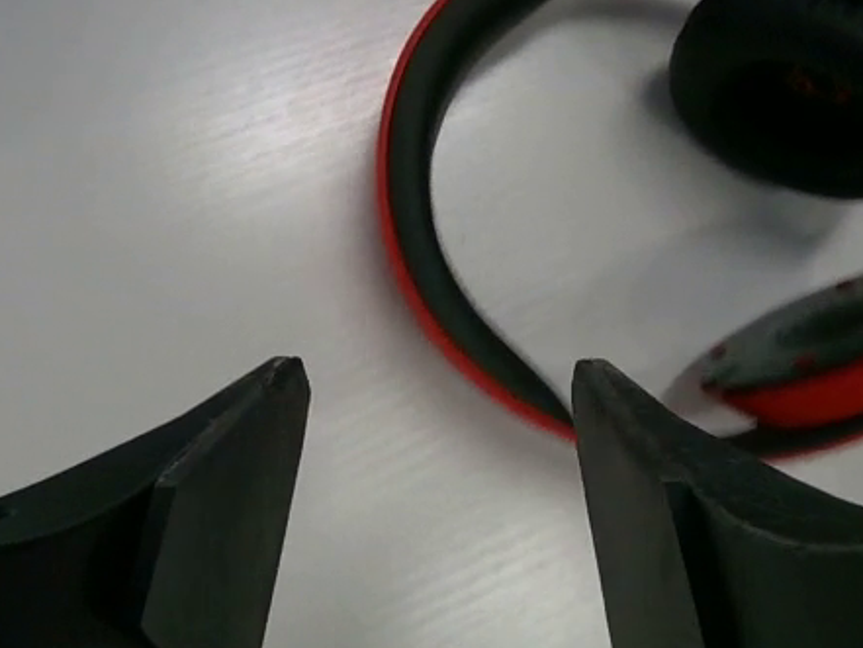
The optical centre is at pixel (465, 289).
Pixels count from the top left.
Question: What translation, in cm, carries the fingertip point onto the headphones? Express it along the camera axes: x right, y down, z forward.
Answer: 10.6, -7.6, 5.8

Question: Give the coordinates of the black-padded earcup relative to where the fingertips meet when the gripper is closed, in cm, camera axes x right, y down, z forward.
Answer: 11.0, -7.9, 8.9

